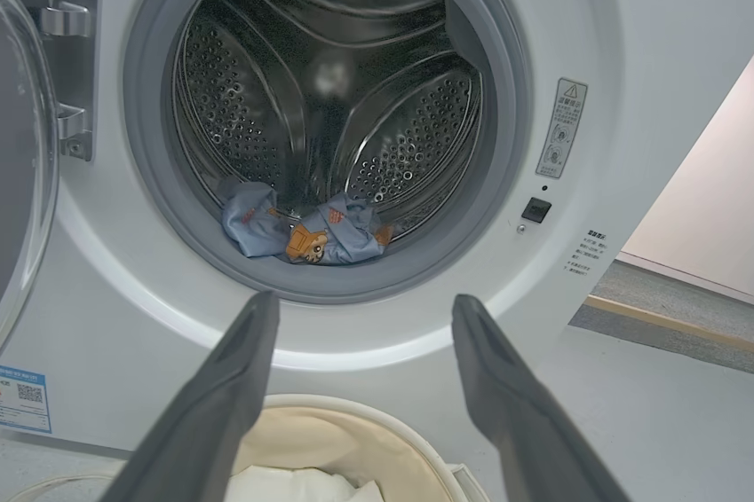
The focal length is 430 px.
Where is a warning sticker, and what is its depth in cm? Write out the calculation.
Position in the image: (564, 128)
Edge pixels: (549, 177), (574, 81)
Size in pixels = sqrt((574 - 549)^2 + (177 - 81)^2) = 99 px
Real size ≈ 8.2 cm
Distance from the camera = focal length * real size / size in pixels = 430 * 8.2 / 99 = 35.6 cm
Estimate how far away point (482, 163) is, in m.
0.390
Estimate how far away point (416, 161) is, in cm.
73.8
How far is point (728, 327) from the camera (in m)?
1.339
